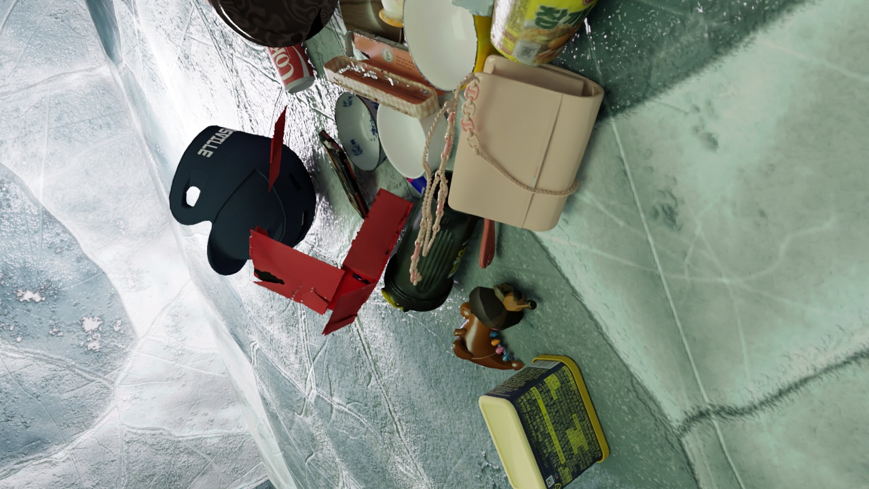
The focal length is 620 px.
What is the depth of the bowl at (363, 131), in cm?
86.4
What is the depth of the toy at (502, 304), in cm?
74.9
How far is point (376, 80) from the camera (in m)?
0.70
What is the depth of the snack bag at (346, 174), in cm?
96.0
